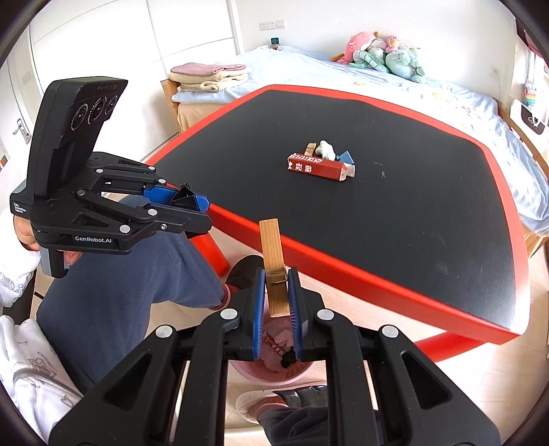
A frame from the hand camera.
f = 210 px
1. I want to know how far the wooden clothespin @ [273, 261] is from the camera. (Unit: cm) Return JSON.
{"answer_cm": 12.3}
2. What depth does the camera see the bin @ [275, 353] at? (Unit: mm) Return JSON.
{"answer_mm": 514}
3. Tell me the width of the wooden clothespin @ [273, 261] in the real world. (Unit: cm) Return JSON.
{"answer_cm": 1.2}
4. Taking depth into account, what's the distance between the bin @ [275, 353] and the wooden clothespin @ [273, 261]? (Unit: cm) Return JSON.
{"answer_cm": 52.4}
